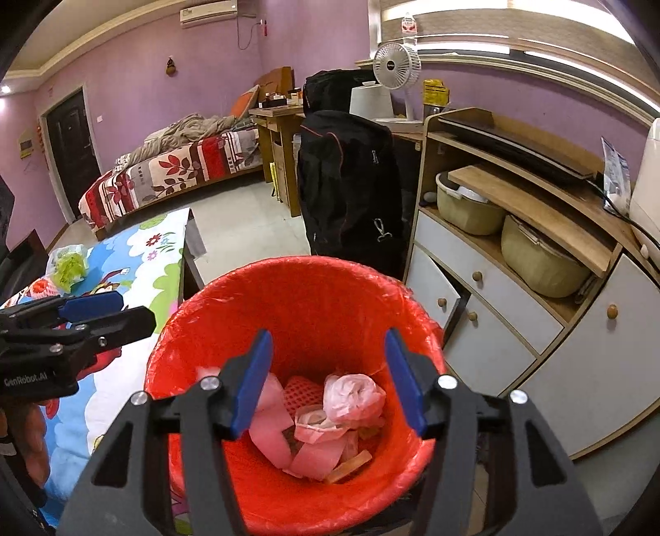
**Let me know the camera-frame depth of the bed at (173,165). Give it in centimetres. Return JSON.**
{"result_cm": 175.8}

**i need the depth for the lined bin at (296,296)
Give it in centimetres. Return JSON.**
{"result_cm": 28.3}

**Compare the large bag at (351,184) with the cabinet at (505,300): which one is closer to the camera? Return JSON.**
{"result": "cabinet"}

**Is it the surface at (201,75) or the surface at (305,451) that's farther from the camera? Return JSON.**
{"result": "surface at (201,75)"}

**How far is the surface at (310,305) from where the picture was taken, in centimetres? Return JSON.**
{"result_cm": 28.7}

